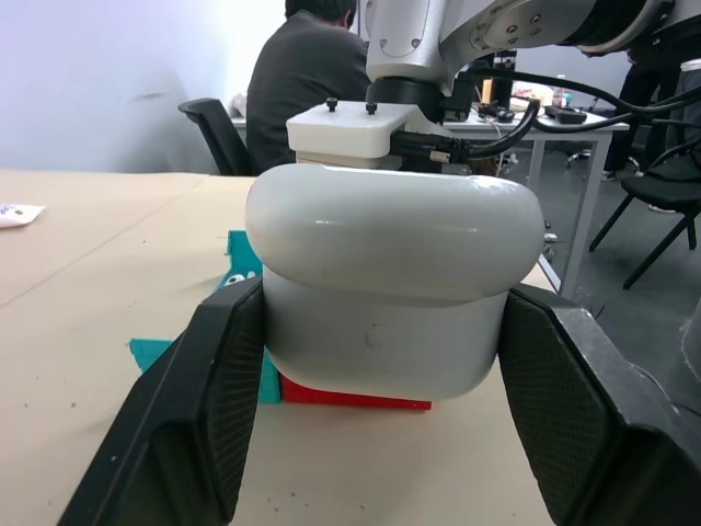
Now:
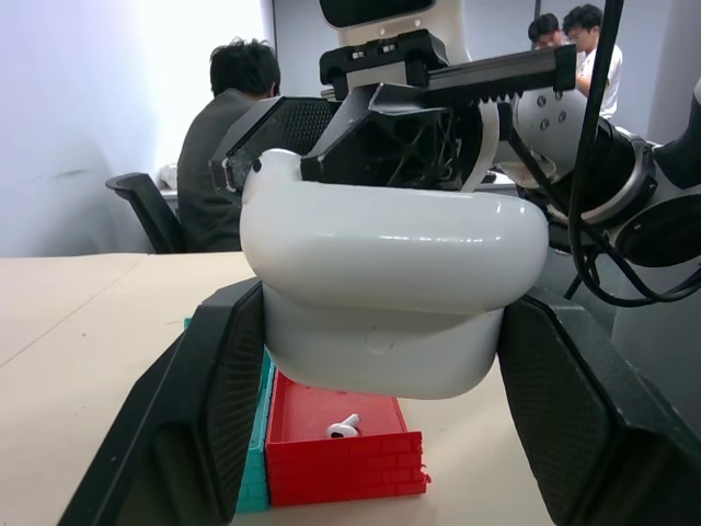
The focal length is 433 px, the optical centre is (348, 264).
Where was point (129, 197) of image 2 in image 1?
[199, 121]
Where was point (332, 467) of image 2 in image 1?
hidden
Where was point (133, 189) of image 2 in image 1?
[202, 113]
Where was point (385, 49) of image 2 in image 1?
out of view
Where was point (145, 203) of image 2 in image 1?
[213, 127]
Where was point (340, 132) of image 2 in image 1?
moved
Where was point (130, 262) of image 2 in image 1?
[194, 182]
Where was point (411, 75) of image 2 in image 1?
out of view
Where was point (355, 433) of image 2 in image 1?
hidden
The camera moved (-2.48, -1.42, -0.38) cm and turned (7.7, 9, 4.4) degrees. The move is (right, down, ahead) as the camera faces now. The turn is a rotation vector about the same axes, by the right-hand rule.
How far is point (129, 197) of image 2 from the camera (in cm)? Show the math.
Same point in image 1: (199, 121)
Lens distortion: small
Without the rotation = (199, 121) rotated by (-7.7, -9, -4.4) degrees = (116, 190)
Shift in x = 116 − 129 = -13 px
Pixels from centre = 116 − 348 = -232 px
Depth = (focal length × move right − pixels from centre × move ahead) ÷ shift = (433 × (-2.48) − (-232) × (-0.38)) ÷ (-13) = (-1073.84 − 88.16) ÷ (-13) = -1162 ÷ (-13) = 89.4 cm
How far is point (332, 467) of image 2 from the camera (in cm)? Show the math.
Same point in image 1: hidden, so can't triangulate
Depth ≈ 20.8 cm
